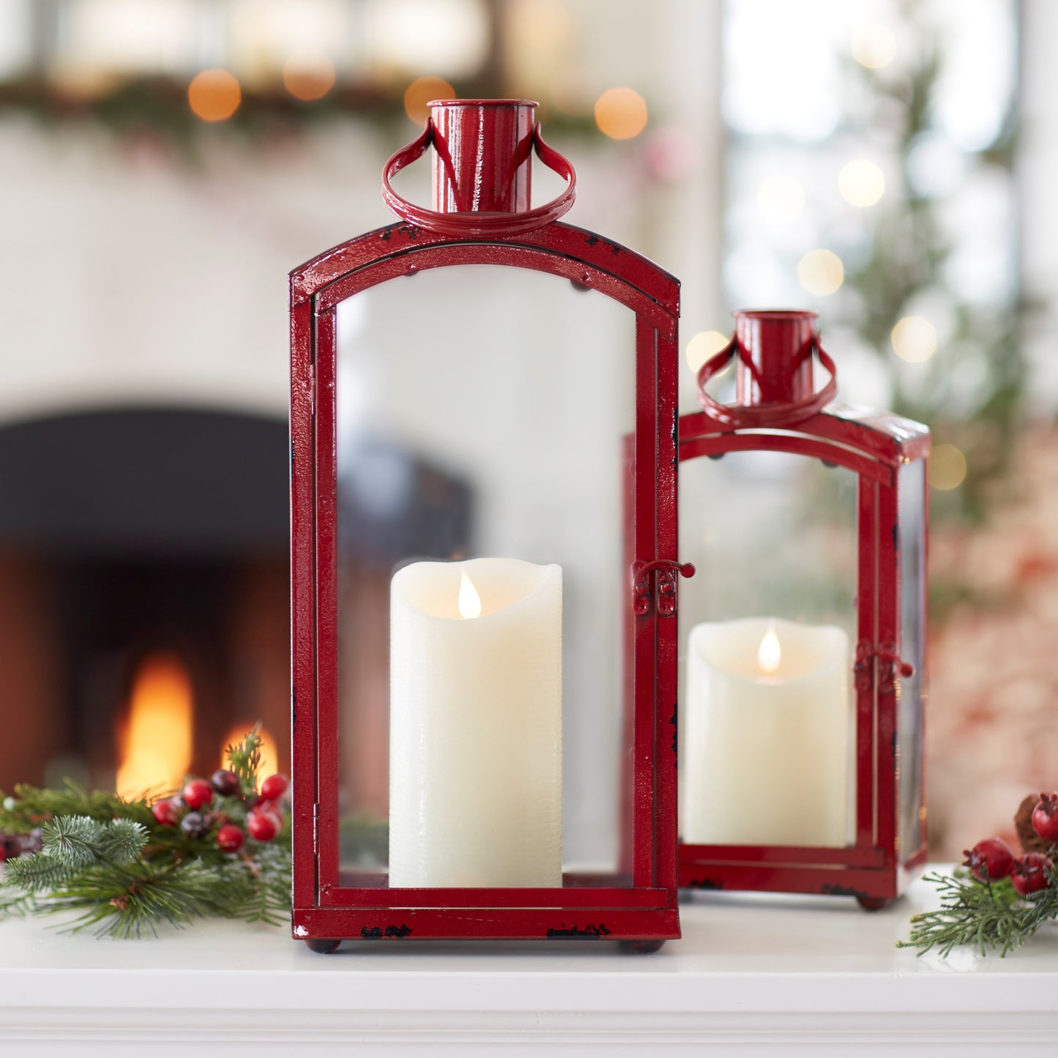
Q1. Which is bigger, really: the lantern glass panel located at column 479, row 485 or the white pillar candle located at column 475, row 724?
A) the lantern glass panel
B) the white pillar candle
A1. A)

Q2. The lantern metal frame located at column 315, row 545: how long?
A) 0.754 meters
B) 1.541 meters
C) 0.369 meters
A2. C)

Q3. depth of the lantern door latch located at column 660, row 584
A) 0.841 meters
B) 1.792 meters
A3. A)

